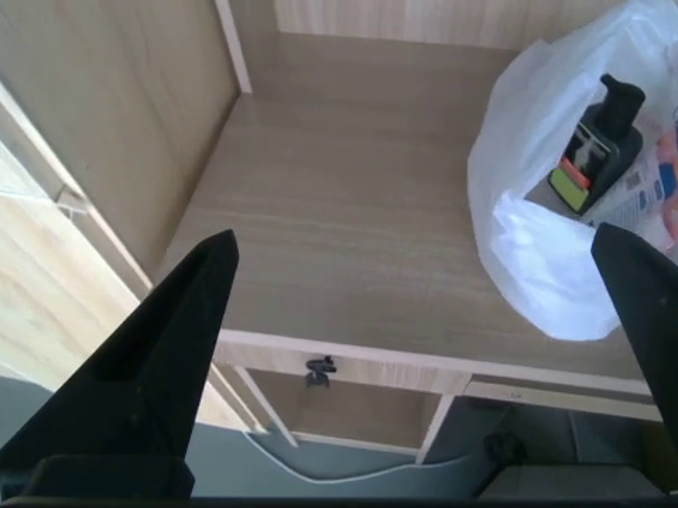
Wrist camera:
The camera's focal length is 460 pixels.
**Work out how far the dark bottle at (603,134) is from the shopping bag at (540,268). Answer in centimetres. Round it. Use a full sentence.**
The segment joining the dark bottle at (603,134) and the shopping bag at (540,268) has a length of 16 centimetres.

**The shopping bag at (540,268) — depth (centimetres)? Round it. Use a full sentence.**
In this image, the depth of the shopping bag at (540,268) is roughly 33 centimetres.

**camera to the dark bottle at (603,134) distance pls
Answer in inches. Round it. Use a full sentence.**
The range from the camera to the dark bottle at (603,134) is 16 inches.

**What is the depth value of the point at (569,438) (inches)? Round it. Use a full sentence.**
The distance from the camera to the point at (569,438) is 38 inches.

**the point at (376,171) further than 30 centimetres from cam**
yes

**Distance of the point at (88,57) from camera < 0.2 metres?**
no

